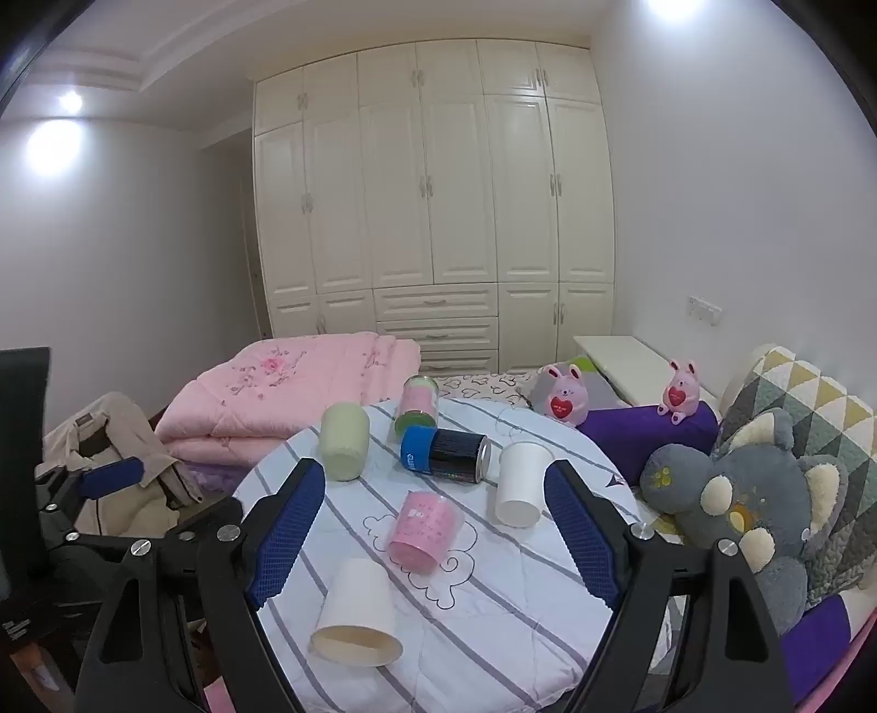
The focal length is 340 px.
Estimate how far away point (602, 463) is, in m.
0.436
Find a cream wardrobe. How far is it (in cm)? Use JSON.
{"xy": [433, 186], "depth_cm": 180.9}
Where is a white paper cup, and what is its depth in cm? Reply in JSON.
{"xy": [366, 627], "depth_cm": 18.7}
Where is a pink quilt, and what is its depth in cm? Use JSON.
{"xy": [229, 417], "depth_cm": 94.8}
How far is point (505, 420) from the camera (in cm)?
57.2
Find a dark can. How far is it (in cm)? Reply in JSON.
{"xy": [433, 451], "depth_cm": 42.9}
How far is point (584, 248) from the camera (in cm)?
186.7
